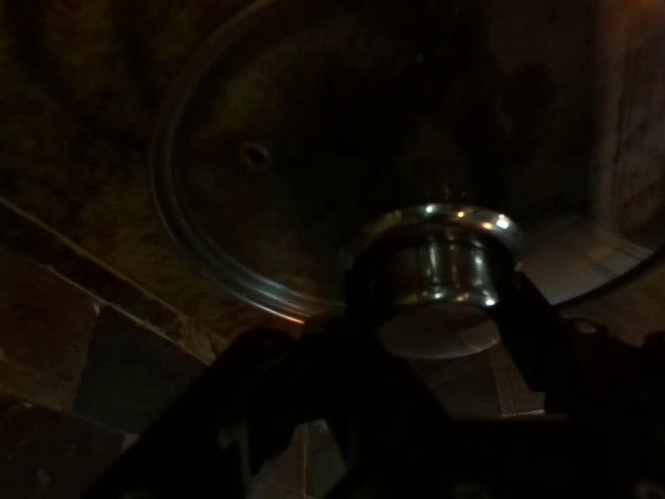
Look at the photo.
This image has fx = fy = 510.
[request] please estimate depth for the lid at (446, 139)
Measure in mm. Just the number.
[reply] 159
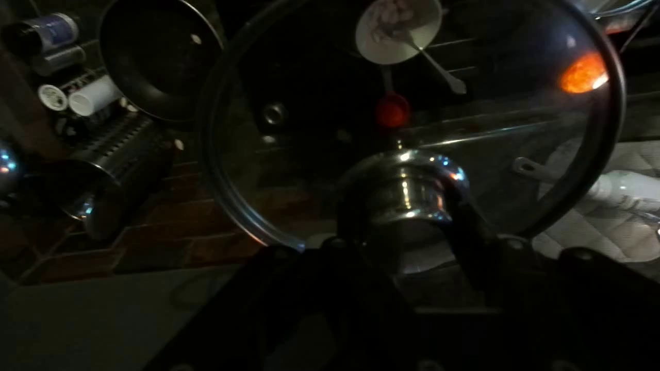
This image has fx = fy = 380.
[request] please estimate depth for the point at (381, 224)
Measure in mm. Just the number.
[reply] 144
